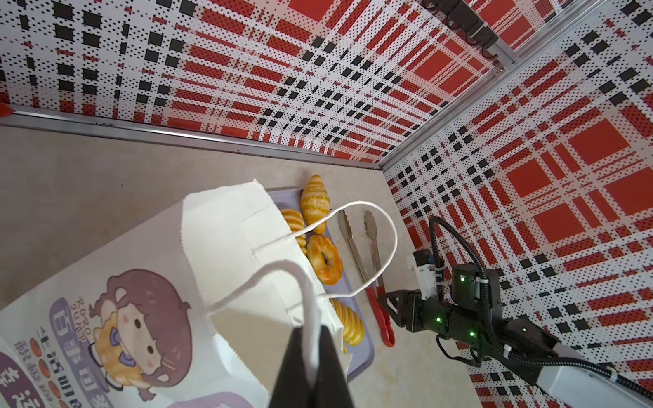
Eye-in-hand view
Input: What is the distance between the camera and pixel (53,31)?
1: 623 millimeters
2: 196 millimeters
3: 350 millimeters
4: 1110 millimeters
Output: 3
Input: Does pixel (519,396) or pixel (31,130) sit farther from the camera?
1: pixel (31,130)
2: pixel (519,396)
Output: 2
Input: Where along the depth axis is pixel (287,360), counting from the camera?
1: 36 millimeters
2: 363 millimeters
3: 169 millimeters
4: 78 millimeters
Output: 4
